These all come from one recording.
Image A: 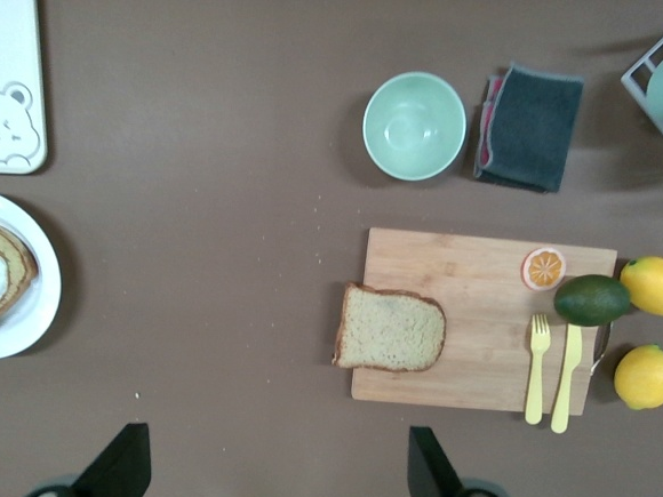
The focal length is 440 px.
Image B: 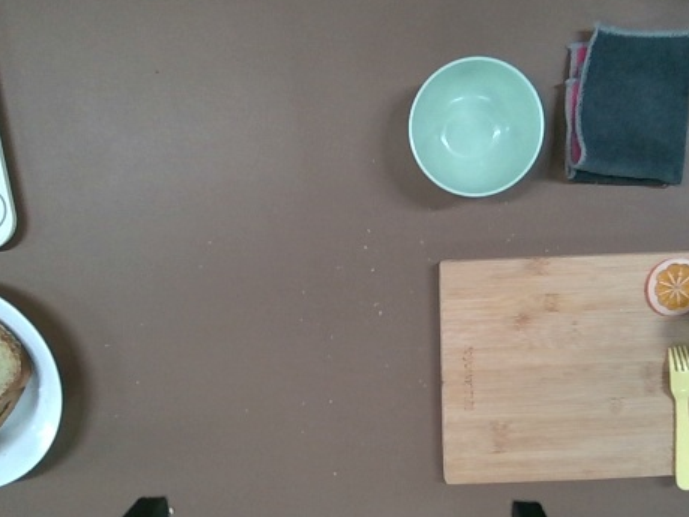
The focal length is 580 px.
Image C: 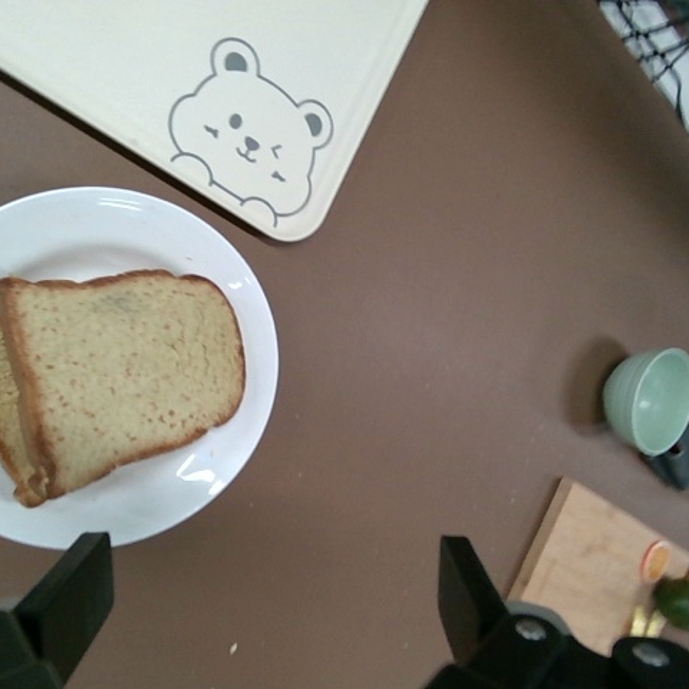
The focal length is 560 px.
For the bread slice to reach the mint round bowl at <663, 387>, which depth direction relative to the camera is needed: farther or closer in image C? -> Farther
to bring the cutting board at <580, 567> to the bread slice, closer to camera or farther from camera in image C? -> Closer
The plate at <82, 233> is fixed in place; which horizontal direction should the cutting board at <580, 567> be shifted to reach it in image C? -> Left
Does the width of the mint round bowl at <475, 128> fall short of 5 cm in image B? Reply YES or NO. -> NO
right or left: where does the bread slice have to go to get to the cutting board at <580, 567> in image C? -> Right
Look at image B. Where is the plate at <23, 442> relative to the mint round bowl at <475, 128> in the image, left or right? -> Left
